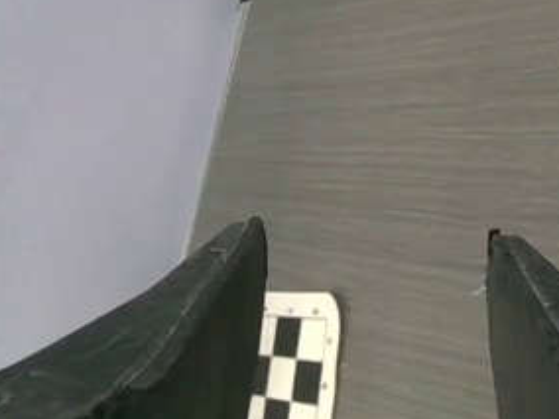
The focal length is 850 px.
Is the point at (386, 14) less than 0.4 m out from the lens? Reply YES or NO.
NO
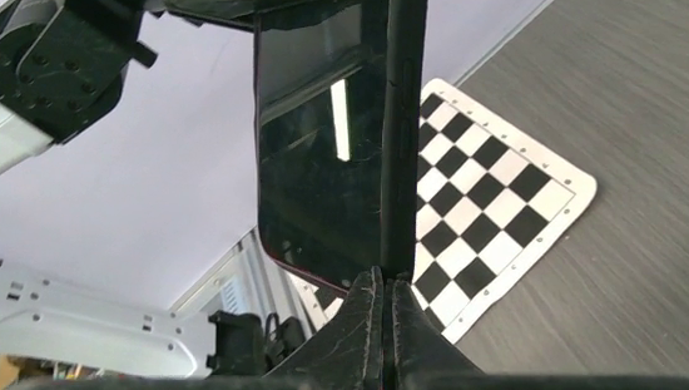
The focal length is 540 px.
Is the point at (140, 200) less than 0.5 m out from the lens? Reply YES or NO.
NO
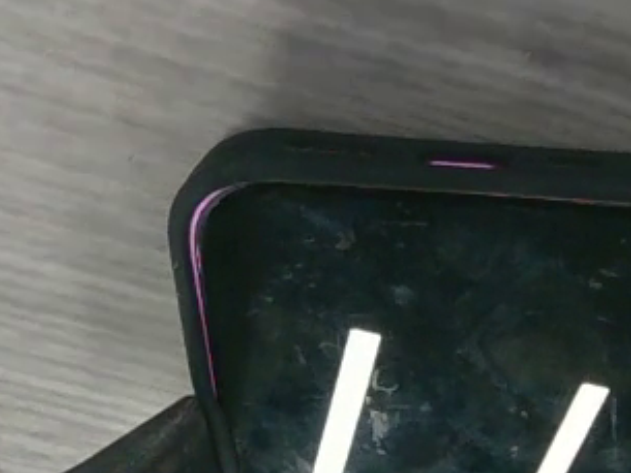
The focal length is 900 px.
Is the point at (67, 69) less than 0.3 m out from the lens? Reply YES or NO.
YES
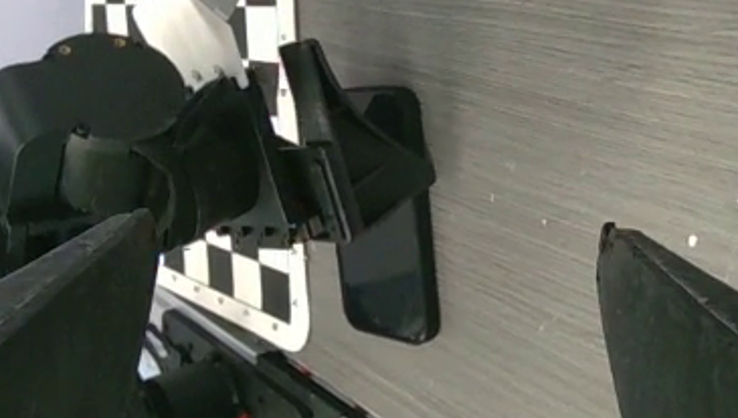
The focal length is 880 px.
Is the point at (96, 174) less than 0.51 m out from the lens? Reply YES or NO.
YES
